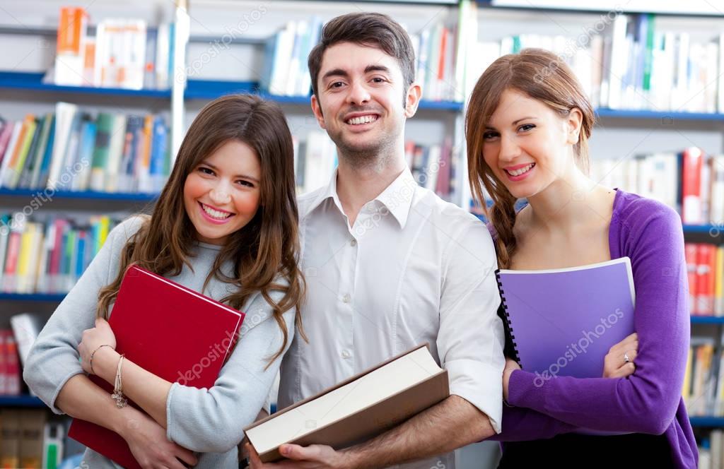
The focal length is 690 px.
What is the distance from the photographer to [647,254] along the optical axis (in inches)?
57.2

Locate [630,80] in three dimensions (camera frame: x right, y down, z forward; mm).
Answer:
(1333, -768, 3410)

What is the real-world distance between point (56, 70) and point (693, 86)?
3118 mm

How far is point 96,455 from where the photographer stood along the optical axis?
56.2 inches

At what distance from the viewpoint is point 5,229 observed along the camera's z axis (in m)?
3.29

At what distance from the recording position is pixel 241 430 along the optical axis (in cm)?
134

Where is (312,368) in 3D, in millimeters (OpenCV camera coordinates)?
(-117, 315, 1614)

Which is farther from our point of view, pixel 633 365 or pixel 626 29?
pixel 626 29

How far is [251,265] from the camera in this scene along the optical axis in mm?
1518

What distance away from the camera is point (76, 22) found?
10.8ft

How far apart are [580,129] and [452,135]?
205 cm

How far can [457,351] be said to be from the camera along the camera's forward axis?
1.49 m

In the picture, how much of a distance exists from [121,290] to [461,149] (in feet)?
7.68

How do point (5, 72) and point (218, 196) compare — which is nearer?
point (218, 196)

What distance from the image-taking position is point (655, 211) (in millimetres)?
1497

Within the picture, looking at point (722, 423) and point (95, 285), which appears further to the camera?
point (722, 423)

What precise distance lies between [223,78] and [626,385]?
2796mm

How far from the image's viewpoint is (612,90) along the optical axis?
340 cm

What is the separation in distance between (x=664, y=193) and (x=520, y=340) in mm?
2255

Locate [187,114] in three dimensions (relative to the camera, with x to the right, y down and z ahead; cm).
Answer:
(-92, -64, 362)

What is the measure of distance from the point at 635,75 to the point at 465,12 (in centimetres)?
90
